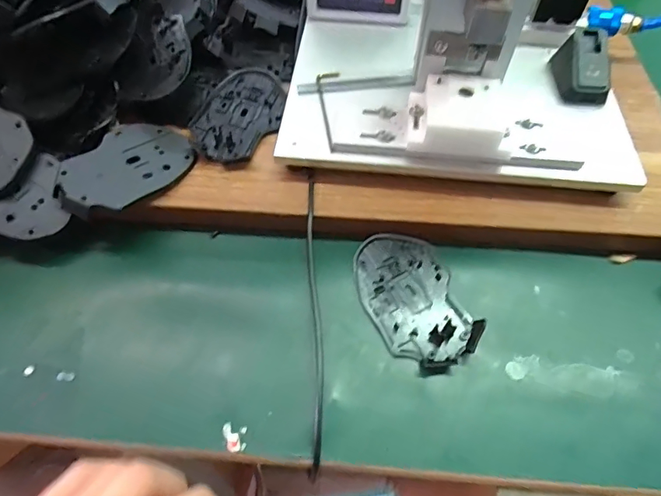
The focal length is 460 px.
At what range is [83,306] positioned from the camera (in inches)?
14.14

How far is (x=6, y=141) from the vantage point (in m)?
0.38

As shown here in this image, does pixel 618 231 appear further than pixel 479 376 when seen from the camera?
Yes

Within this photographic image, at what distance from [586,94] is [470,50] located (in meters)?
0.15

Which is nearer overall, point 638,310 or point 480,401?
point 480,401

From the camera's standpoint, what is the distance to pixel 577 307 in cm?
36.4

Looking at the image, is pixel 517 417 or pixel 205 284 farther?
pixel 205 284

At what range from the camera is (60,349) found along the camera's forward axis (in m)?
0.34

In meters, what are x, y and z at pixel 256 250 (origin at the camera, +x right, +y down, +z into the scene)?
(-0.063, 0.002, 0.389)

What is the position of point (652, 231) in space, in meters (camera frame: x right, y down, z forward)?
(0.266, -0.014, 0.377)

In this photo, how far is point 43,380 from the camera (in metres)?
0.33

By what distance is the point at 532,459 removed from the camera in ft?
1.01

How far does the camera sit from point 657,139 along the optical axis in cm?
43.1

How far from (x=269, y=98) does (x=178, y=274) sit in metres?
0.19

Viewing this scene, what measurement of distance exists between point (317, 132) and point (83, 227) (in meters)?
0.21

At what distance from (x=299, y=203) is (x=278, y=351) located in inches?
4.90

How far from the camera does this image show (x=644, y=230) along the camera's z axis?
37.9 centimetres

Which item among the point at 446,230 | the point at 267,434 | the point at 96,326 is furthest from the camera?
the point at 446,230

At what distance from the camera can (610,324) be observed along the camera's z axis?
0.36 metres

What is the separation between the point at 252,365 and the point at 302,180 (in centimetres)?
16.0

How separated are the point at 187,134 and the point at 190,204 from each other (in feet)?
0.25

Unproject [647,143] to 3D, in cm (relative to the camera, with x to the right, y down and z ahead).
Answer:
(29.6, -9.8, 42.8)

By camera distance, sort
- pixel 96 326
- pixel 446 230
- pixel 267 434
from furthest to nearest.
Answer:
pixel 446 230
pixel 96 326
pixel 267 434
